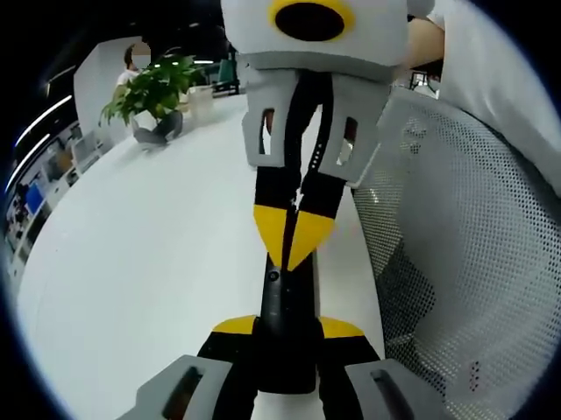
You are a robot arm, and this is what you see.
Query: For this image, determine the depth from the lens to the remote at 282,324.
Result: 10.4 cm
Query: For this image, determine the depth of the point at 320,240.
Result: 11.1 cm
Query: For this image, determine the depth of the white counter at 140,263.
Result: 15.3 cm
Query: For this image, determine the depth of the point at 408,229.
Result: 17.8 cm
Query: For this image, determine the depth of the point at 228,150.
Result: 33.4 cm
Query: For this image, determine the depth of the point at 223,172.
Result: 27.1 cm
